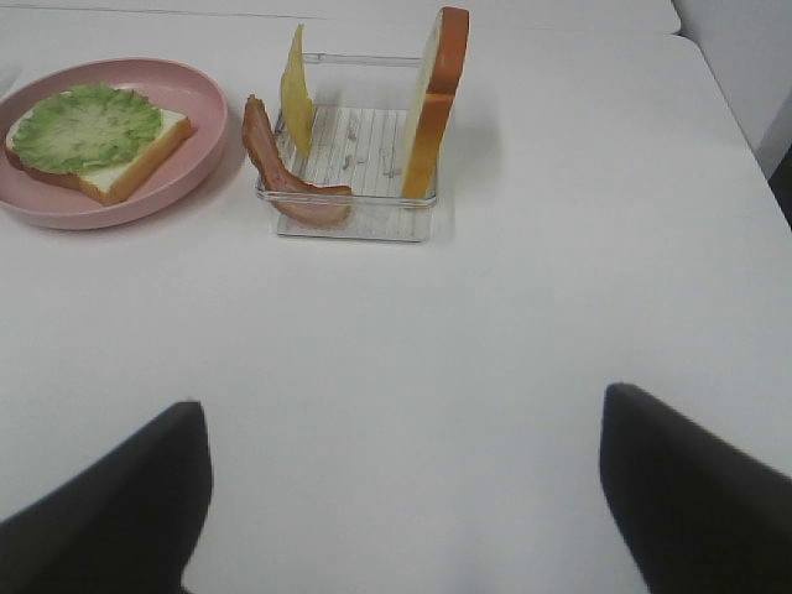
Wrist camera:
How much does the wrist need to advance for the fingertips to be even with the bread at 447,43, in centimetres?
35.2 cm
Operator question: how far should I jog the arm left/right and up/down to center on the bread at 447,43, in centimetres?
4.2 cm to the right and 6.8 cm up
